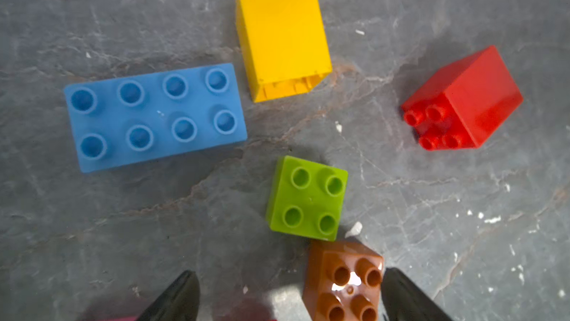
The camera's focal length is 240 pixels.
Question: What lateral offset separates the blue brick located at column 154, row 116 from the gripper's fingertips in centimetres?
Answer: left 5.3

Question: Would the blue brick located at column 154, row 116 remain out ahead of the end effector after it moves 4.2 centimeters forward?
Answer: No

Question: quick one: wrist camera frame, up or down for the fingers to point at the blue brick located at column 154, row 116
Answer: up

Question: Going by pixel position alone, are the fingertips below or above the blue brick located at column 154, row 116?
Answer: Below

